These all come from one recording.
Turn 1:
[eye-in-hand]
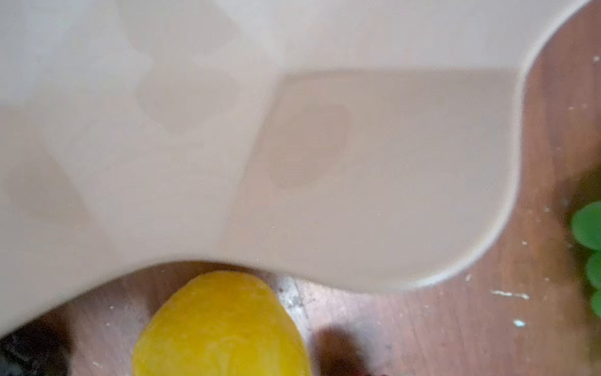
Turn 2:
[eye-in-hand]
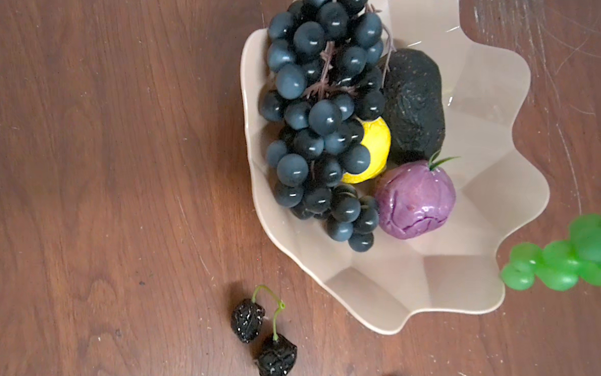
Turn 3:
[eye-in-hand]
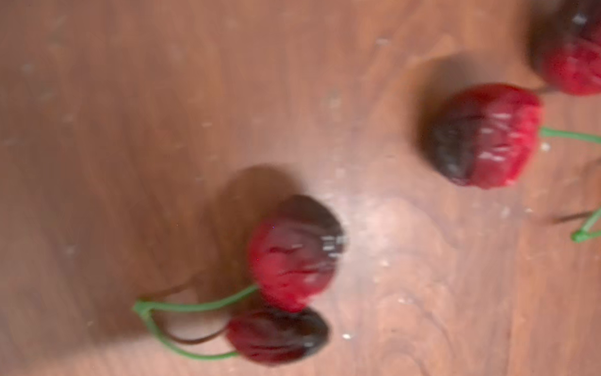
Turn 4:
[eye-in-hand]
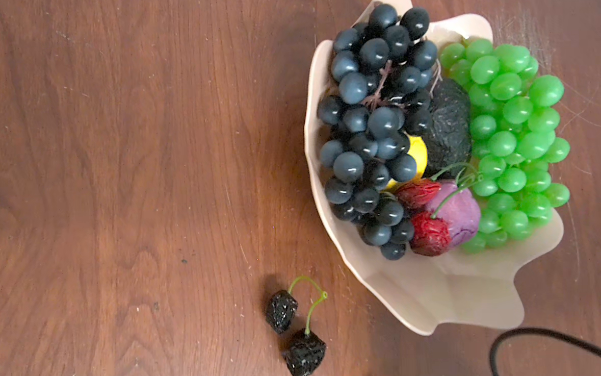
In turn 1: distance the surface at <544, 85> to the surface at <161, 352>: 16.2 cm
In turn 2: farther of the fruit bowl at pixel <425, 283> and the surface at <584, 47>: the surface at <584, 47>
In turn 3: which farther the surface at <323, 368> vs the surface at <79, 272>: the surface at <323, 368>
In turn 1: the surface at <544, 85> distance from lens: 15.0 cm
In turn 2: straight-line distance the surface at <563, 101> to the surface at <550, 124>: 3.7 cm
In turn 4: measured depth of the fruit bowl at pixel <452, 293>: 29.0 cm
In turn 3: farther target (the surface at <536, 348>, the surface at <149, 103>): the surface at <536, 348>
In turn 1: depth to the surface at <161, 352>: 8.4 cm
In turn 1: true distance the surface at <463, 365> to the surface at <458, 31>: 13.8 cm
